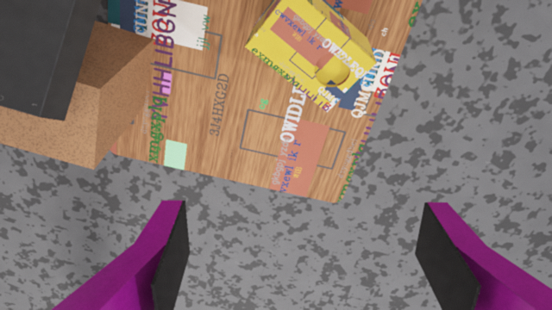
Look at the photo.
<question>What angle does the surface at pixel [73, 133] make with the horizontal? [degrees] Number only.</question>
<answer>0</answer>
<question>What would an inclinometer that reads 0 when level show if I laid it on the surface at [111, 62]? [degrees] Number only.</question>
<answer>90</answer>
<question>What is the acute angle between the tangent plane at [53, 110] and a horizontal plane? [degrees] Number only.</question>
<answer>90</answer>
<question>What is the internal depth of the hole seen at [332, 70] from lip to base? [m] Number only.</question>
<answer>0.004</answer>
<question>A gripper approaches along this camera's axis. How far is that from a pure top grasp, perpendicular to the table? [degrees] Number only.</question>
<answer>33</answer>
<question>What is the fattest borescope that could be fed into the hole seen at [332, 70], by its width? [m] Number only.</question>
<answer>0.022</answer>
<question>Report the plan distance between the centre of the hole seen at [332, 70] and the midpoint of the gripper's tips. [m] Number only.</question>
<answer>0.017</answer>
